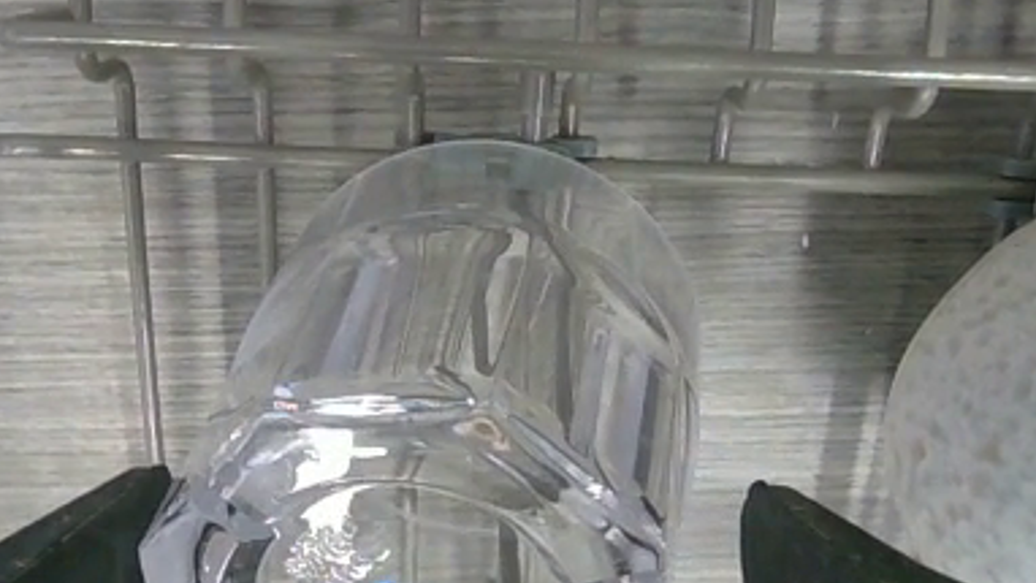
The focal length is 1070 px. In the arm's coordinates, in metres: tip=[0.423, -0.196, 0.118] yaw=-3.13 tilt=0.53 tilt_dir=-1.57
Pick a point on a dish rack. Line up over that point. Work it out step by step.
Dish rack: pixel (901, 77)
Where the gripper would land: (457, 498)
Offset right in the image ≈ 0.064 m
Offset up in the image ≈ 0.056 m
Image right, in the arm's axes = (cos(yaw), sin(yaw)) = (cos(-3.13), sin(-3.13)) = (-1.000, -0.012)
Image up, in the arm's axes = (-sin(yaw), cos(yaw)) = (0.012, -1.000)
Move = offset right · image right + offset up · image up = 0.064 · (-1.000, -0.012) + 0.056 · (0.012, -1.000) = (-0.063, -0.057) m
Target = tip + move = (0.423, -0.196) + (-0.063, -0.057) = (0.360, -0.253) m
Distance to move = √((-0.063)² + (-0.057)²) = 0.085 m
Lined up to begin with (within 0.02 m)? 0.085 ≥ 0.02, so no
